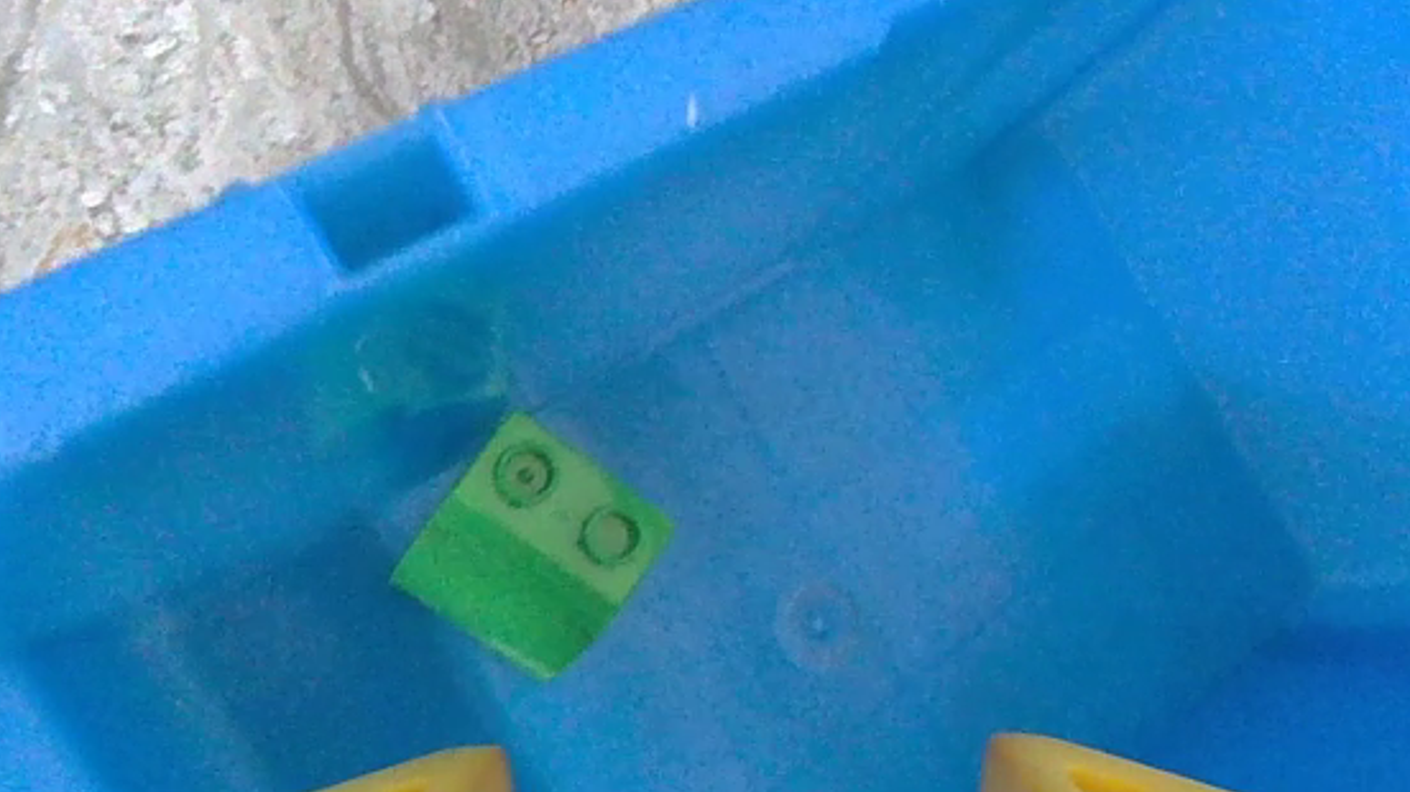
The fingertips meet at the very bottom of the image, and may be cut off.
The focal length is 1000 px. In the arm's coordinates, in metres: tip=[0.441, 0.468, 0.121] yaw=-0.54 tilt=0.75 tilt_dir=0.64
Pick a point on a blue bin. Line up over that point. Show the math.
Blue bin: pixel (151, 374)
Spot straight below the gripper: (580, 730)
Offset right in the picture ≈ -0.049 m
Offset up in the picture ≈ 0.031 m
Picture right, in the arm's axes = (cos(yaw), sin(yaw)) = (cos(-0.54), sin(-0.54)) = (0.858, -0.514)
Picture up, in the arm's axes = (-sin(yaw), cos(yaw)) = (0.514, 0.858)
Move = offset right × picture right + offset up × picture up = -0.049 × (0.858, -0.514) + 0.031 × (0.514, 0.858) = (-0.026, 0.052) m
New position = tip + move = (0.441, 0.468) + (-0.026, 0.052) = (0.415, 0.520) m
Distance to move = √((-0.026)² + 0.052²) = 0.058 m
Lined up already (within 0.02 m)? 0.058 ≥ 0.02, so no
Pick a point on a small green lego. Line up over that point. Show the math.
Small green lego: pixel (532, 545)
Spot straight below the gripper: (580, 730)
Offset right in the picture ≈ -0.013 m
Offset up in the picture ≈ 0.030 m
Picture right, in the arm's axes = (cos(yaw), sin(yaw)) = (cos(-0.54), sin(-0.54)) = (0.858, -0.514)
Picture up, in the arm's axes = (-sin(yaw), cos(yaw)) = (0.514, 0.858)
Move = offset right × picture right + offset up × picture up = -0.013 × (0.858, -0.514) + 0.030 × (0.514, 0.858) = (0.004, 0.032) m
New position = tip + move = (0.441, 0.468) + (0.004, 0.032) = (0.445, 0.500) m
Distance to move = √(0.004² + 0.032²) = 0.032 m
Lined up already (within 0.02 m)? 0.032 ≥ 0.02, so no
